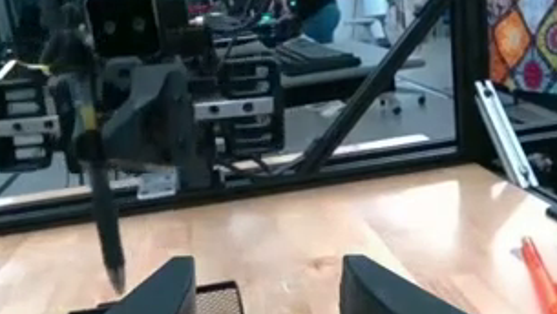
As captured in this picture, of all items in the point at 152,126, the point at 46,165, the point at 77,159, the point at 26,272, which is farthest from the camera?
the point at 26,272

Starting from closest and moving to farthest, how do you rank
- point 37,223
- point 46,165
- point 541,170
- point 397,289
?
point 397,289
point 46,165
point 37,223
point 541,170

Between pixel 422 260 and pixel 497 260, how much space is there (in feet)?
0.200

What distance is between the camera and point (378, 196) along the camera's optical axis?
0.710 metres

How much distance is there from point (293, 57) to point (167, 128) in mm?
1048

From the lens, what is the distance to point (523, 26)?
384.9 centimetres

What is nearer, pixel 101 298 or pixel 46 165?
pixel 46 165

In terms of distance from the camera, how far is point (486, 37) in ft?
2.496

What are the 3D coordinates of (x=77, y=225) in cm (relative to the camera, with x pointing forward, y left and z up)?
(73.3, 25.9, -8.8)

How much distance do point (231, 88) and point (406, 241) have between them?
0.308 meters

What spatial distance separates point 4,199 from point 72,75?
0.575 metres

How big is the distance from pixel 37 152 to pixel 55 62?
0.212 ft

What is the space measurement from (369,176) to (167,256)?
298 mm

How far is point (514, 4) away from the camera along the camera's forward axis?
152.20 inches

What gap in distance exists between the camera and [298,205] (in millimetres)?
713

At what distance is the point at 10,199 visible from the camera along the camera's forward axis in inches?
32.13

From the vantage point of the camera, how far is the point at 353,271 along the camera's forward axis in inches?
3.96

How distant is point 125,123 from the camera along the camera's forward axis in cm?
29.0

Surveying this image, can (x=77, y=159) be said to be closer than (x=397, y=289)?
No

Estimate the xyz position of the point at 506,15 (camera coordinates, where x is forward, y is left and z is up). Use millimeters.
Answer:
(3918, -1411, 885)

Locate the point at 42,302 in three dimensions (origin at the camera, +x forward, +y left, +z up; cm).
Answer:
(53.8, 22.5, -13.9)

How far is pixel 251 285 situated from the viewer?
1.747 ft
